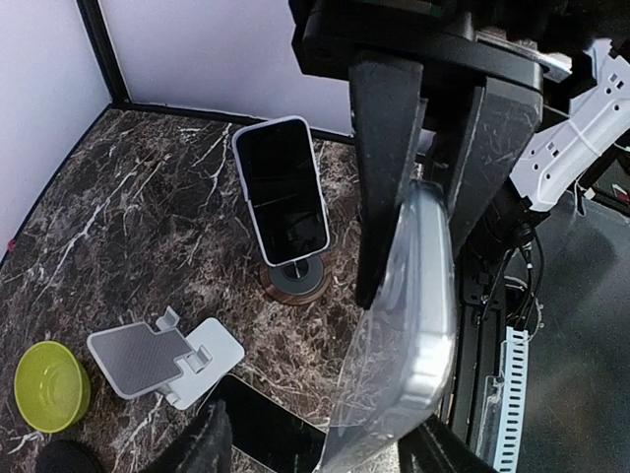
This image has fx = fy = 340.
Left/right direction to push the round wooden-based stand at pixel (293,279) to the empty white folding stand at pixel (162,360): left.
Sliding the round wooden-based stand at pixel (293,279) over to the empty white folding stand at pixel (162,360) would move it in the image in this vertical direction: down.
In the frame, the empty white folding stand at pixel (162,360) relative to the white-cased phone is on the left.
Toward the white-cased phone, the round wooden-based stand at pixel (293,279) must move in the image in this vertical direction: up.
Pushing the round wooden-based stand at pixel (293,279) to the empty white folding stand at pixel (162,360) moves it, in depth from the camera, closer
